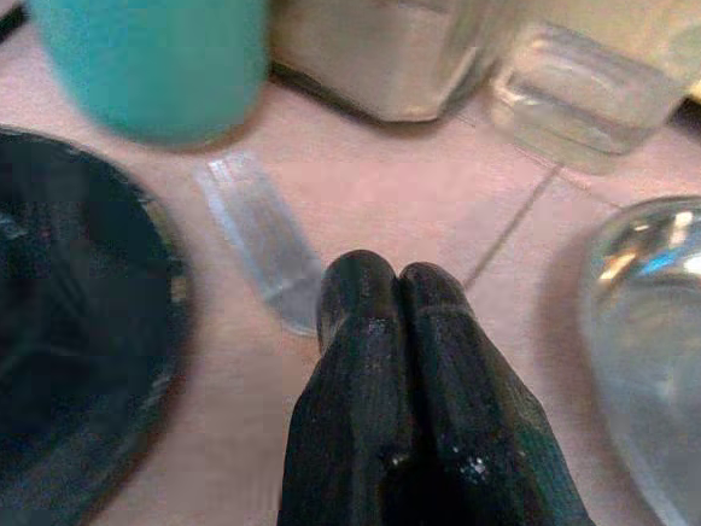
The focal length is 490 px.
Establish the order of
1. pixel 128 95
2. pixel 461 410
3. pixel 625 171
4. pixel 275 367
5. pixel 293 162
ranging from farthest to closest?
1. pixel 625 171
2. pixel 293 162
3. pixel 128 95
4. pixel 275 367
5. pixel 461 410

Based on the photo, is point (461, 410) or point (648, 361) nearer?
point (461, 410)

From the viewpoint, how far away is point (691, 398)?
157 millimetres

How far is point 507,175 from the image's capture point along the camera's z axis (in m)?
0.215

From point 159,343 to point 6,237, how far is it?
0.057 meters

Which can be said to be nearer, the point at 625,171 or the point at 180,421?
the point at 180,421

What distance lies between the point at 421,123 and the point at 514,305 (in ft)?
0.342

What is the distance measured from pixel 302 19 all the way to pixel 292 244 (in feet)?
0.306

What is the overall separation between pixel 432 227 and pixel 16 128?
164 mm

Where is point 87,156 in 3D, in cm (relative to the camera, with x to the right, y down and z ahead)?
(-9.0, -3.7, 16.6)

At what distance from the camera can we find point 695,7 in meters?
0.182

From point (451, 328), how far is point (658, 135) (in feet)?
0.811

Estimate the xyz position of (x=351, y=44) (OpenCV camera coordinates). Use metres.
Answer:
(0.001, -0.086, 0.189)

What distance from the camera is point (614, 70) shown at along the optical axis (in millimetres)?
198

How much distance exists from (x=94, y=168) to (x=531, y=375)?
0.158 meters

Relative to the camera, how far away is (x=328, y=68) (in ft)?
0.666

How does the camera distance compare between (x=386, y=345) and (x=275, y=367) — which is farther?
(x=275, y=367)

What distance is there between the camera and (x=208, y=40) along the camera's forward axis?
15.8 centimetres

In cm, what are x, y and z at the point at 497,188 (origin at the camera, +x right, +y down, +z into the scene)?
(6.4, -3.2, 20.8)

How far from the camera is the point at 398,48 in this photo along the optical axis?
181 mm

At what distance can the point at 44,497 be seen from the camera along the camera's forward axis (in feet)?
0.351

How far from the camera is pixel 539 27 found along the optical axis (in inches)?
7.77

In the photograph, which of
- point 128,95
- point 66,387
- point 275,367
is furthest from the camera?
point 128,95
